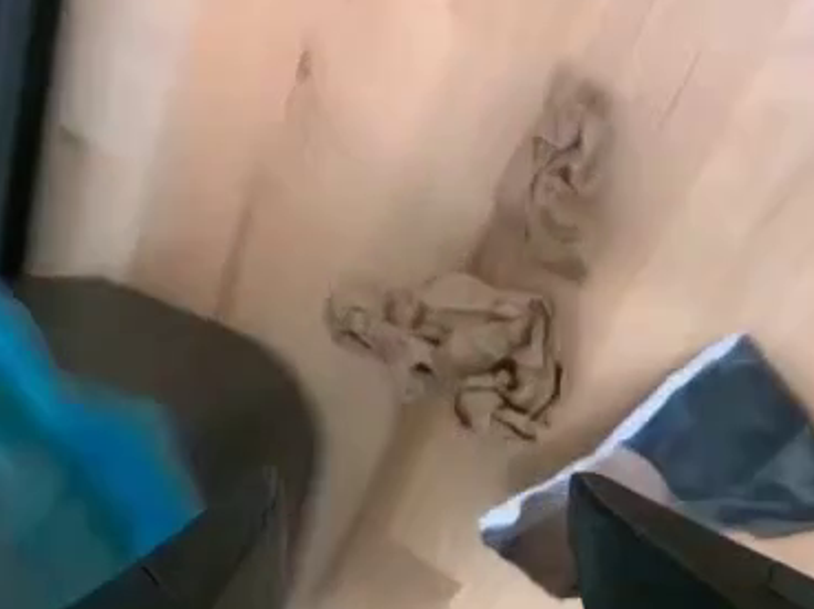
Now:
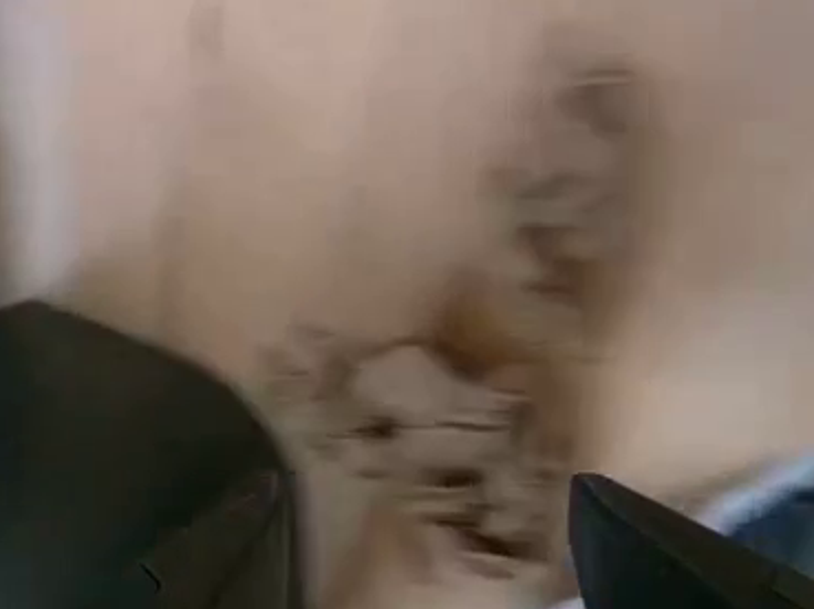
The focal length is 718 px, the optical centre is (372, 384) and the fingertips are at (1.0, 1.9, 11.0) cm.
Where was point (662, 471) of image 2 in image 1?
[628, 364]
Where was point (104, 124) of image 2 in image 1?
[198, 139]
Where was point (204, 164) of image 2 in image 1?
[282, 168]
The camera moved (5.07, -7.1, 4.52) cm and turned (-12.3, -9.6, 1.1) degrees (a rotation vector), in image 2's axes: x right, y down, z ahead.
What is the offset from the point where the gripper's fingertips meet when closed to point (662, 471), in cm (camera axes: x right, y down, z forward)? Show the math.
Same point in image 1: (628, 364)
Lens distortion: small
Without the rotation = (628, 364) rotated by (12.3, 9.6, -1.1) degrees = (783, 191)
Shift in y = 191 - 471 = -280 px
Pixels from centre = 191 - 384 = -193 px
Depth = (focal length * move down - pixels from centre * move ahead) / shift = (718 * (-7.1) - (-193) * 4.52) / (-280) = (-5097.8 - (-872.36)) / (-280) = -4225.44 / (-280) = 15.1 cm
Right of the camera = (x - centre x) * depth / focal length = (662 - 372) * 15.1 / 718 = 6.1 cm
Down from the camera = (y - centre y) * depth / focal length = (471 - 384) * 15.1 / 718 = 1.8 cm
From the fingertips = (right, down, depth) - fingertips = (6.1, 1.8, 15.1) - (1.0, 1.9, 11.0) = (5.1, -0.1, 4.1) cm
Is that point where the fingertips would close? no
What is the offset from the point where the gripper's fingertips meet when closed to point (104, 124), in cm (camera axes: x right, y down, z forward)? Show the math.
Same point in image 1: (198, 139)
Lens distortion: small
Without the rotation = (198, 139) rotated by (12.3, 9.6, -1.1) degrees = (304, -37)
Shift in x = 304 - 104 = 200 px
Pixels from centre = 304 - 372 = -68 px
Depth = (focal length * move right - pixels from centre * move ahead) / shift = (718 * 5.07 - (-68) * 4.52) / 200 = (3640.26 - (-307.36)) / 200 = 3947.62 / 200 = 19.7 cm
Right of the camera = (x - centre x) * depth / focal length = (104 - 372) * 19.7 / 718 = -7.4 cm
Down from the camera = (y - centre y) * depth / focal length = (124 - 384) * 19.7 / 718 = -7.1 cm
From the fingertips = (right, down, depth) - fingertips = (-7.4, -7.1, 19.7) - (1.0, 1.9, 11.0) = (-8.4, -9.0, 8.7) cm
Is that point where the fingertips would close? no
